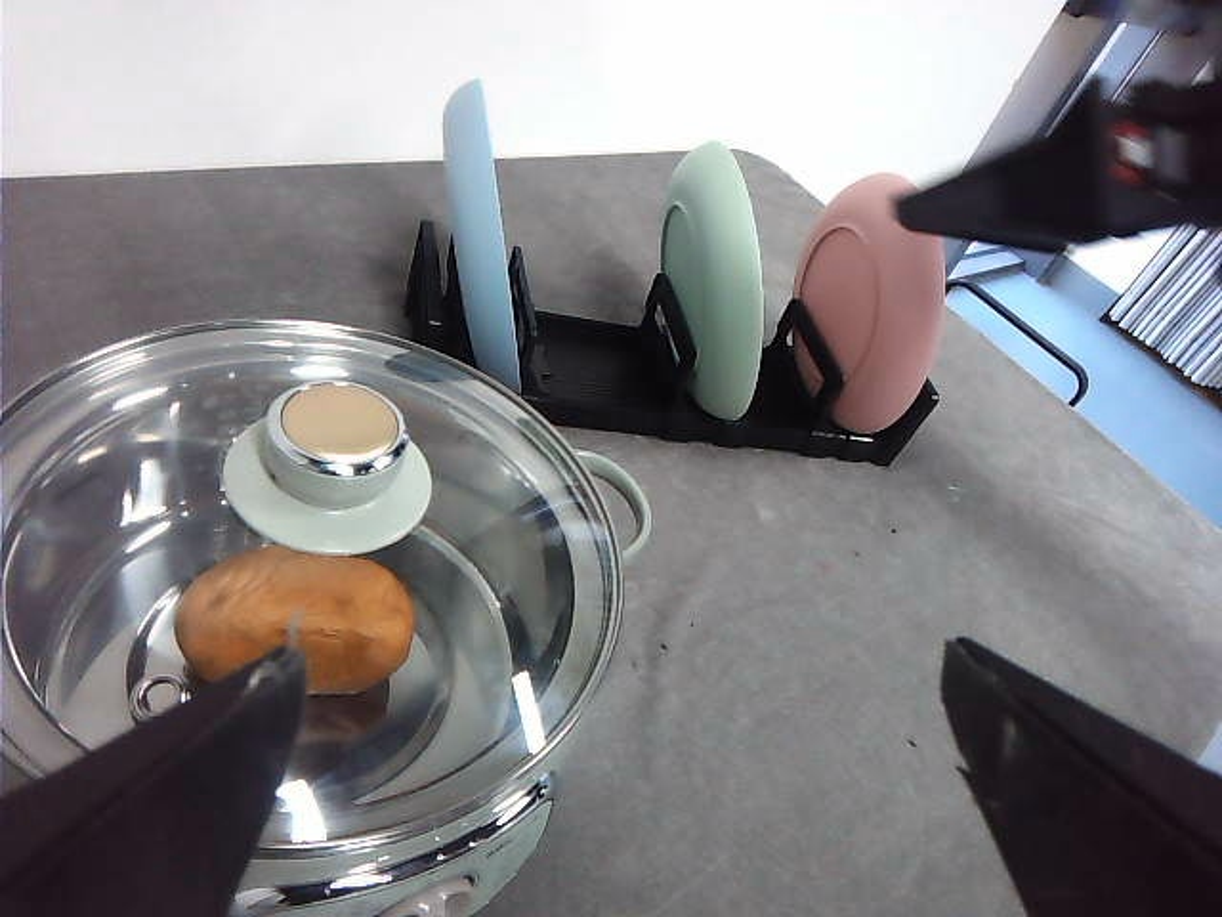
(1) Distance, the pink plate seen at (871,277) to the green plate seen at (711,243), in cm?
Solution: 13.2 cm.
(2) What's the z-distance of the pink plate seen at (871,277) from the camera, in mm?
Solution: 625 mm.
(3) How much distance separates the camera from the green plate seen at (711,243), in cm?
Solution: 57.1 cm.
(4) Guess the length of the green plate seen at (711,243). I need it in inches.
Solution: 7.7 in.
